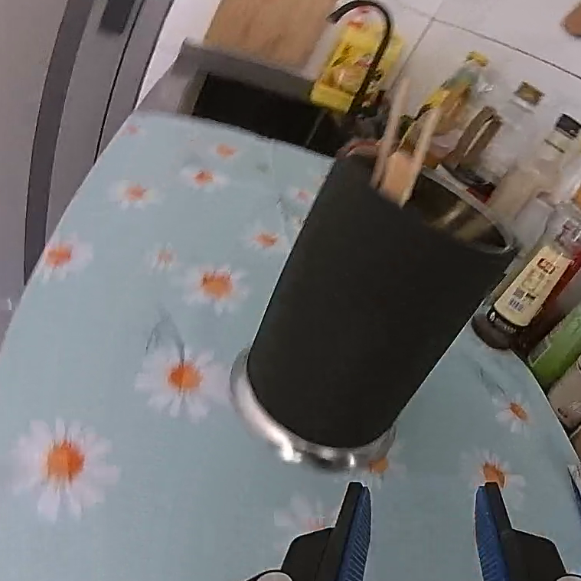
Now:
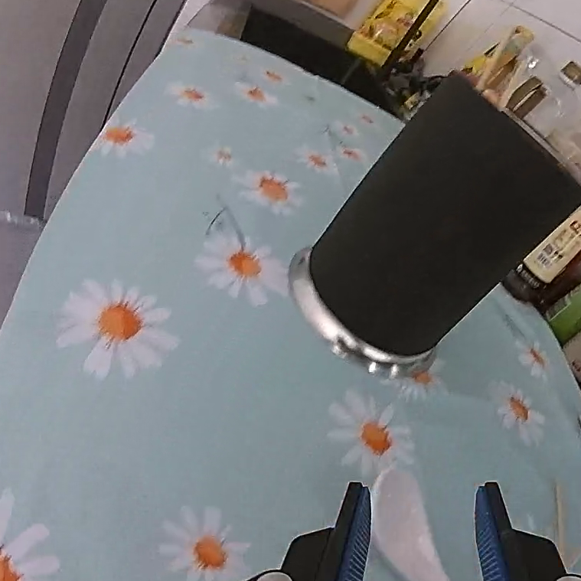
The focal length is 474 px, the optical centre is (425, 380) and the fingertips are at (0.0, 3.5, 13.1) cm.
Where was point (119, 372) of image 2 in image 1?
[68, 512]
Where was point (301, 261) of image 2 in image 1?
[242, 363]
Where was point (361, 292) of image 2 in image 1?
[301, 388]
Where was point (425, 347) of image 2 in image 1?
[378, 432]
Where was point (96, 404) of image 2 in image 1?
[51, 545]
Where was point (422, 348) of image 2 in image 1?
[374, 434]
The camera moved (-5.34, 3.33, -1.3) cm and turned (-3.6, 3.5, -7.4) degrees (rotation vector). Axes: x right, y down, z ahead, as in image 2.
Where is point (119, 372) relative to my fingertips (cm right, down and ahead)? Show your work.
In image 1: (68, 512)
Lens distortion: too large to triangulate
Depth ≈ 17.9 cm
Right of the camera ≈ -13.7 cm
Down from the camera ≈ -0.4 cm
From the fingertips = (right, down, depth) - fingertips = (-13.7, -0.4, 17.9) - (0.0, 3.5, 13.1) = (-13.7, -3.9, 4.8) cm
Between the fingers? no
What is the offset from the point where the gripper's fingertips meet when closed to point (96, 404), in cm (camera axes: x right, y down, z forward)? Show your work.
In image 1: (51, 545)
Lens distortion: too large to triangulate
Depth ≈ 16.4 cm
Right of the camera ≈ -13.8 cm
Down from the camera ≈ 1.0 cm
From the fingertips = (right, down, depth) - fingertips = (-13.8, 1.0, 16.4) - (0.0, 3.5, 13.1) = (-13.8, -2.5, 3.3) cm
Between the fingers? no
